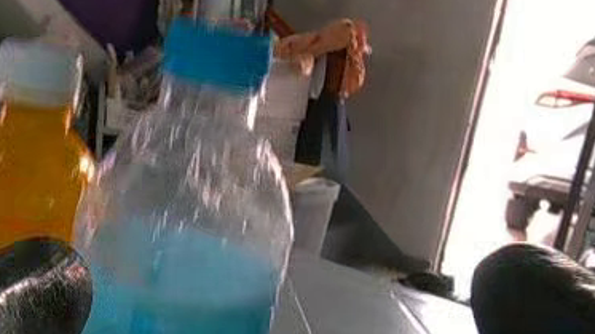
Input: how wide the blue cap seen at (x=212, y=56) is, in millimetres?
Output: about 15 mm
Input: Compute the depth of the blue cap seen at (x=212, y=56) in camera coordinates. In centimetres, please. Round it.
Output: about 17 cm
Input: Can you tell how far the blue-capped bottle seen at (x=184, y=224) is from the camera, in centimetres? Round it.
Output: about 17 cm
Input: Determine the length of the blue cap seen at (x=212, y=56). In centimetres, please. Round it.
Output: about 3 cm
